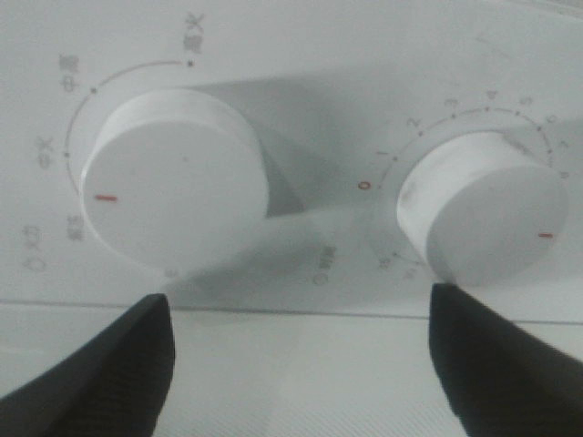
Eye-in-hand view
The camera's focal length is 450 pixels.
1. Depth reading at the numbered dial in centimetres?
It's about 10.9 cm away.
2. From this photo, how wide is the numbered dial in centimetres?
Close to 3.4 cm.
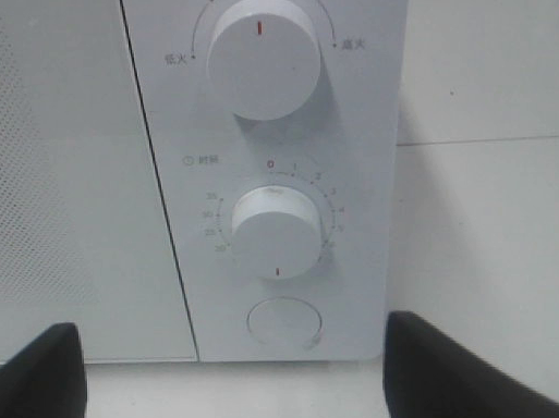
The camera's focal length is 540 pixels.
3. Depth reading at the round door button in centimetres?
It's about 26.3 cm away.
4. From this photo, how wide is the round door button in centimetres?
Close to 3.5 cm.
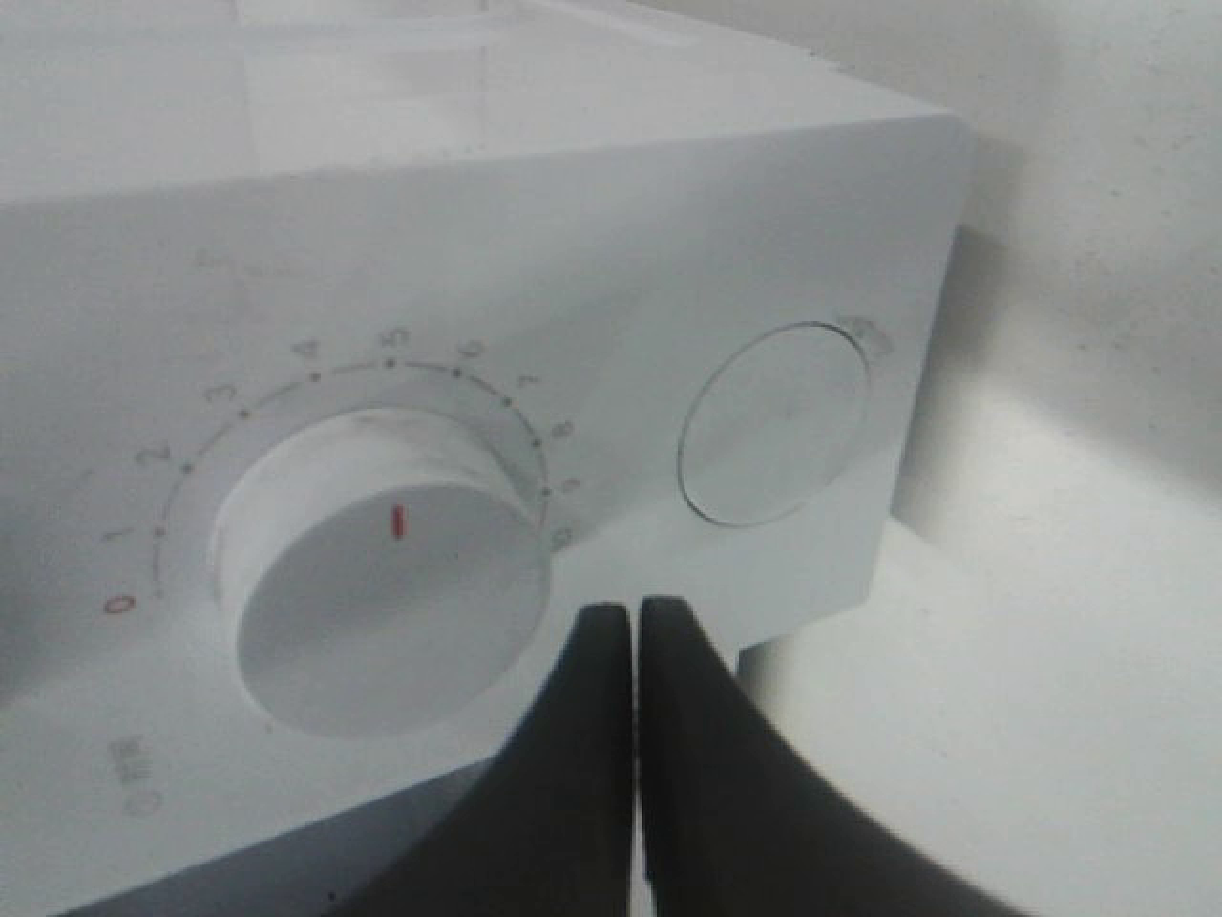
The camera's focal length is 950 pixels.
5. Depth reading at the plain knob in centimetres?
It's about 10.4 cm away.
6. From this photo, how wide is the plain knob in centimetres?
Close to 3.3 cm.
